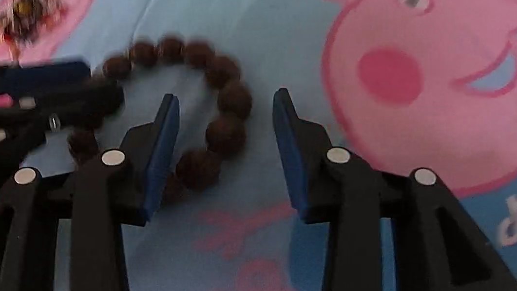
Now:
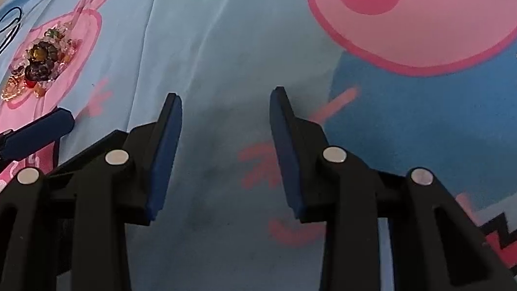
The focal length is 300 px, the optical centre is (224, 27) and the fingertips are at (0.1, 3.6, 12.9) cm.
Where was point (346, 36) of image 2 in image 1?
[352, 122]
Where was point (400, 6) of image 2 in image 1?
[418, 103]
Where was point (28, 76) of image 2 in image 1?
[7, 29]
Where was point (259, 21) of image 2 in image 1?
[264, 67]
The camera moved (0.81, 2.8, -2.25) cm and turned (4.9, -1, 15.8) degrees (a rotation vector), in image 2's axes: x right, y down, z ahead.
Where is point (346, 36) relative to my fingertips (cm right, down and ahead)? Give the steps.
In image 1: (352, 122)
Lens distortion: large, but it mostly cancels out here
With the camera's turn undone = (352, 122) rotated by (-4.9, 1, -15.8) degrees = (387, 111)
Parallax in y = 111 − 36 = 75 px
Pixels from centre = 111 − 27 = 84 px
Depth = (focal length × move down − pixels from centre × move ahead) ÷ parallax = (300 × 2.8 − 84 × (-2.25)) ÷ 75 = (840 − (-189)) ÷ 75 = 1029 ÷ 75 = 13.7 cm
Right of the camera ≈ 6.0 cm
Down from the camera ≈ 0.4 cm
From the fingertips = (right, down, depth) − fingertips = (6.0, 0.4, 13.7) − (0.1, 3.6, 12.9) = (5.9, -3.2, 0.8) cm
Between the fingers? no
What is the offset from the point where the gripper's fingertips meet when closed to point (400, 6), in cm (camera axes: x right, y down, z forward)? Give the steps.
In image 1: (418, 103)
Lens distortion: too large to triangulate
Depth ≈ 12.5 cm
Right of the camera ≈ 8.4 cm
Down from the camera ≈ -1.0 cm
From the fingertips = (right, down, depth) − fingertips = (8.4, -1.0, 12.5) − (0.1, 3.6, 12.9) = (8.3, -4.6, -0.4) cm
Between the fingers? no
